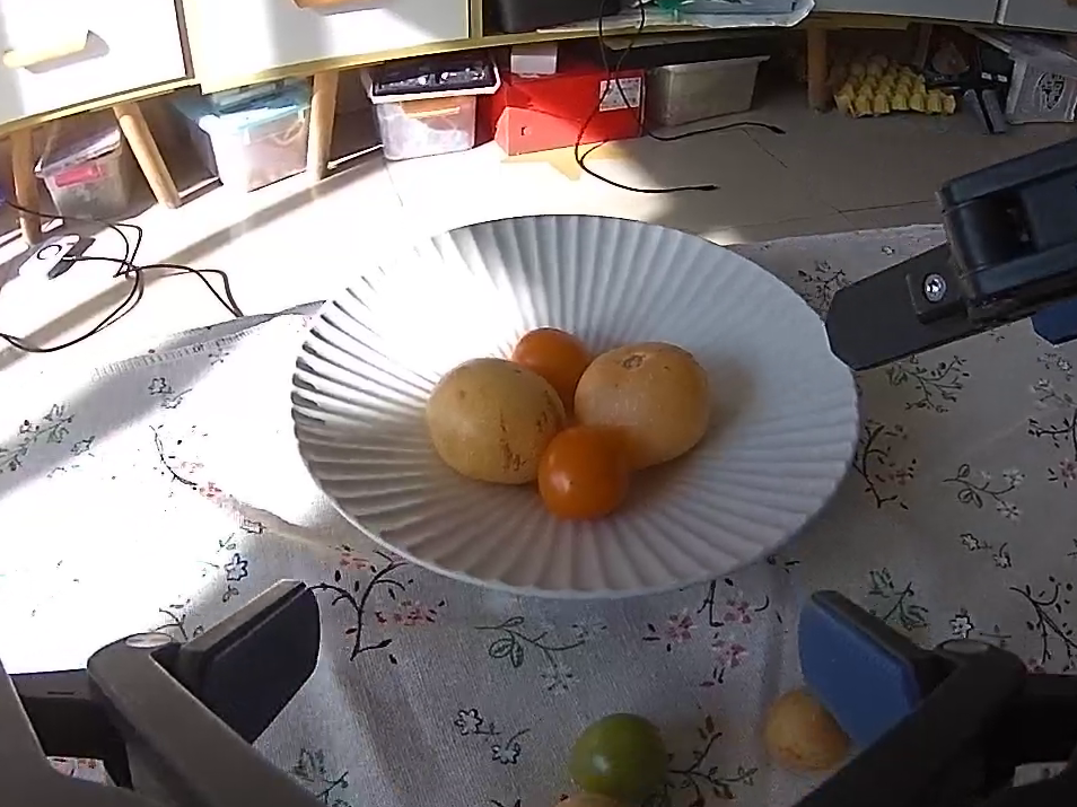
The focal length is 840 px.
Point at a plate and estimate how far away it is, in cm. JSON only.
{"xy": [462, 296], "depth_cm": 35.2}
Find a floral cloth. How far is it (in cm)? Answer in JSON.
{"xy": [1065, 505], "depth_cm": 30.3}
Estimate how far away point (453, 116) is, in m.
1.155
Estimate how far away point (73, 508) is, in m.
0.281
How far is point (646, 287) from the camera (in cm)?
36.1
